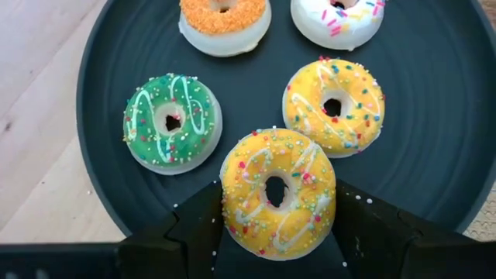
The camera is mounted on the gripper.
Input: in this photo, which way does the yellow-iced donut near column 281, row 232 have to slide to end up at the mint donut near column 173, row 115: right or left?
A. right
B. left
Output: B
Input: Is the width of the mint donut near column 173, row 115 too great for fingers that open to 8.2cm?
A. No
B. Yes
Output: A
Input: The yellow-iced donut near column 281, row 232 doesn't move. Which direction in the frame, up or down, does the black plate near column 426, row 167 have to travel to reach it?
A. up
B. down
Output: B
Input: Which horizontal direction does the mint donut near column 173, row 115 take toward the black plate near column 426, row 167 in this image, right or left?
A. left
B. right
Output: B
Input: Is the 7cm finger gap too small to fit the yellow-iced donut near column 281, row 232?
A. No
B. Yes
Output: A
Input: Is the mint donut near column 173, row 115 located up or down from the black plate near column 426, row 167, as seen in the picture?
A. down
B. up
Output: B
